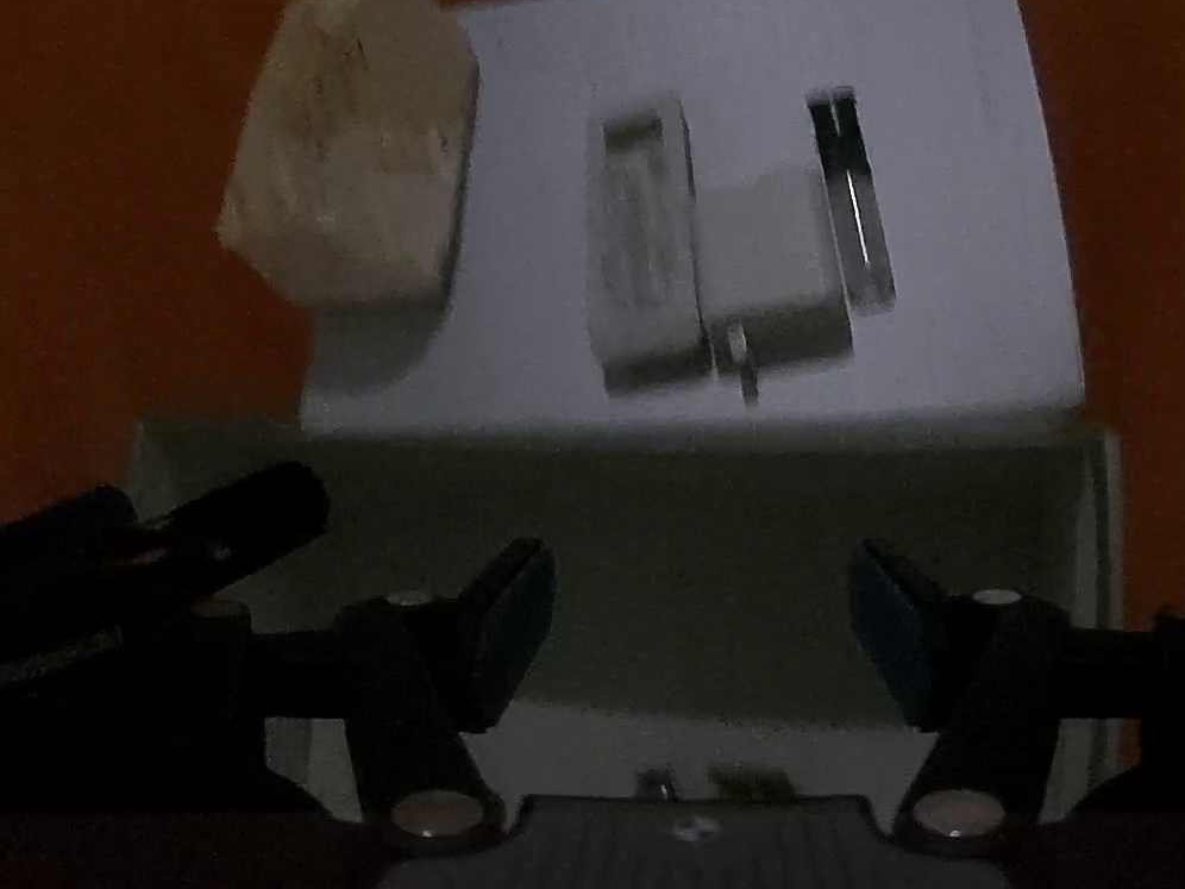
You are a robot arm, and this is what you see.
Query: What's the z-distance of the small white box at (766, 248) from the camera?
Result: 37.0 cm
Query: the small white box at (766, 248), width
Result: 5.9 cm
